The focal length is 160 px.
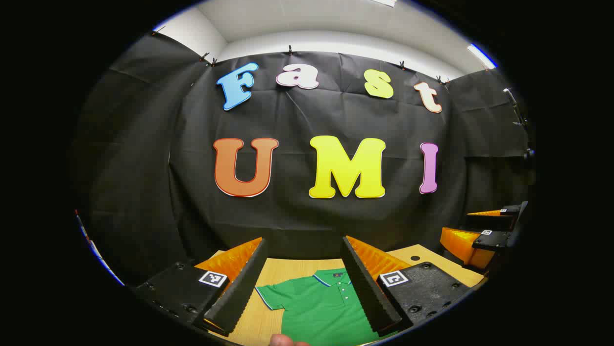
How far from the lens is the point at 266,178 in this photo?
1.958 ft

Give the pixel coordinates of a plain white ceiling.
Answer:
[308, 21]

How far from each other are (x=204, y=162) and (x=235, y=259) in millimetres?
649

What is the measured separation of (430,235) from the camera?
59.3cm

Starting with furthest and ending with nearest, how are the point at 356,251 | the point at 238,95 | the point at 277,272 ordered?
the point at 238,95 → the point at 277,272 → the point at 356,251

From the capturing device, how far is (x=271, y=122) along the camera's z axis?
2.073 ft

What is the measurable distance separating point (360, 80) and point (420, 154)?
0.54 meters

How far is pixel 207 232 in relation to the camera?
0.57 metres

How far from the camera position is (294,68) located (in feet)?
2.23

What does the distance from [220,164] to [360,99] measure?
29.12 inches

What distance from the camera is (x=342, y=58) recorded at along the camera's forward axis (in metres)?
0.69

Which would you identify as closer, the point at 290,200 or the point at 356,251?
the point at 356,251

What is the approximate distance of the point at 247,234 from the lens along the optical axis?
1.904 ft

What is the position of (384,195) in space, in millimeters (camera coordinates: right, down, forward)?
(334, 110, 612)

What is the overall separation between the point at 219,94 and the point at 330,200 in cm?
82.0

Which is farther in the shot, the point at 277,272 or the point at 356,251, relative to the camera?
the point at 277,272

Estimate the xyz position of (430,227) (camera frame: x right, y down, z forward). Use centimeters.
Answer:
(66.4, 32.9, 59.8)

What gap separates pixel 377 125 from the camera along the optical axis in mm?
648
